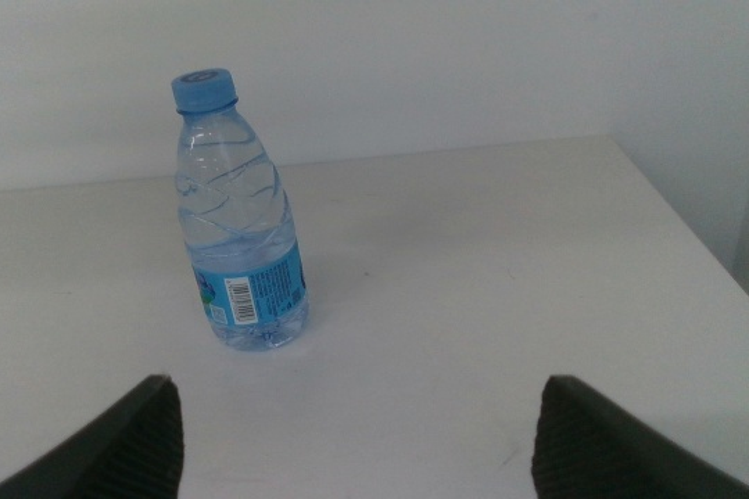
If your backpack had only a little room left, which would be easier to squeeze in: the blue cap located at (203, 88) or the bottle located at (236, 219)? the blue cap
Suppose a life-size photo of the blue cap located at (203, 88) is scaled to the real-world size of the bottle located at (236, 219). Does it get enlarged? yes
